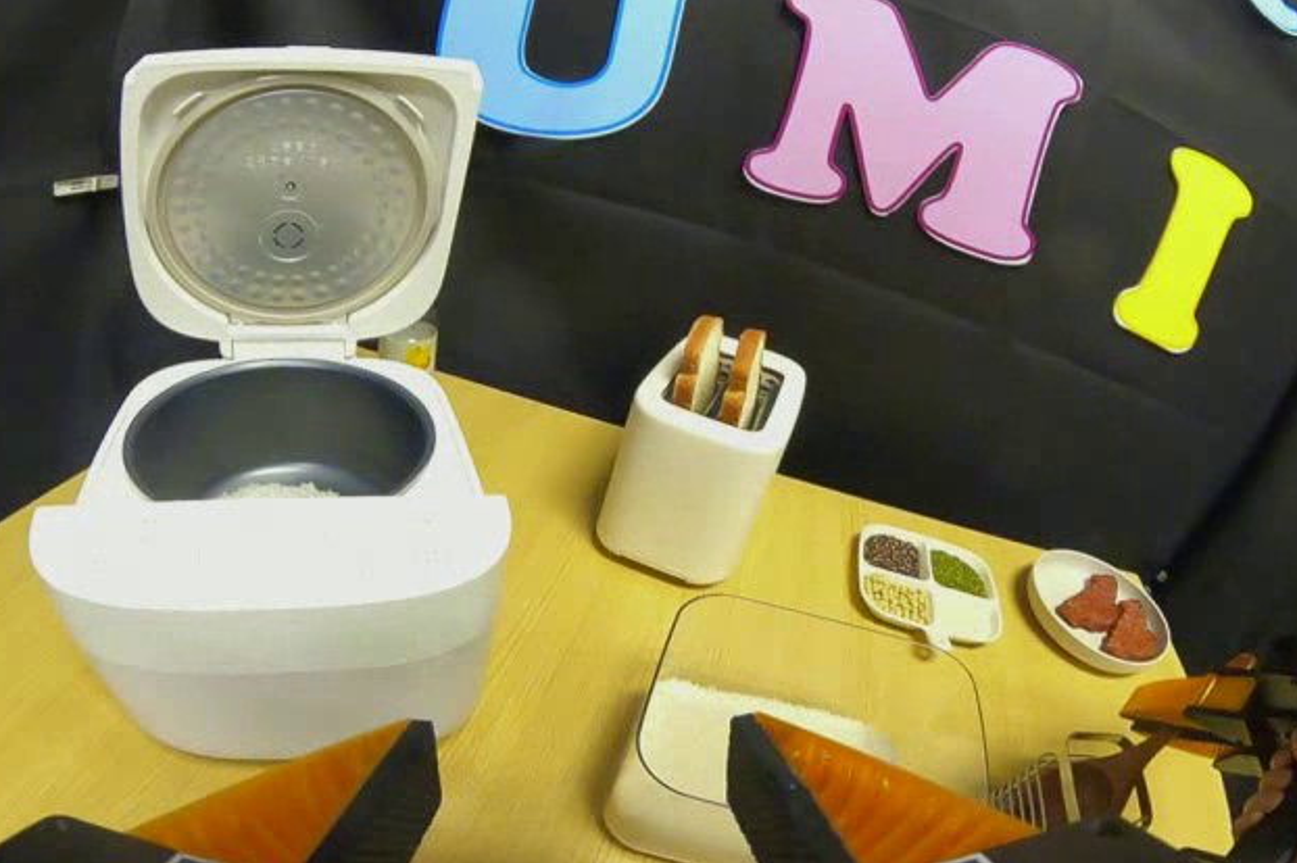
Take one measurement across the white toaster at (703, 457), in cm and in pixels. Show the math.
Actual size ≈ 11.9 cm
Endpoints: (624, 429), (769, 481)
Apparent size = √((769 - 624)² + (481 - 429)²) = 154 px
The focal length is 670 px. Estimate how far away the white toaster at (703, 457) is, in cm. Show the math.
Distance from the camera = focal length × actual size / apparent size = 670 × 11.9 / 154 = 51.8 cm
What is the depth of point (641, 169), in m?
0.69
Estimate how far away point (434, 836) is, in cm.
30.6
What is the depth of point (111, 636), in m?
0.22
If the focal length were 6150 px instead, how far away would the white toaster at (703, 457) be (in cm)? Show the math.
Distance from the camera = focal length × actual size / apparent size = 6150 × 11.9 / 154 = 475.2 cm
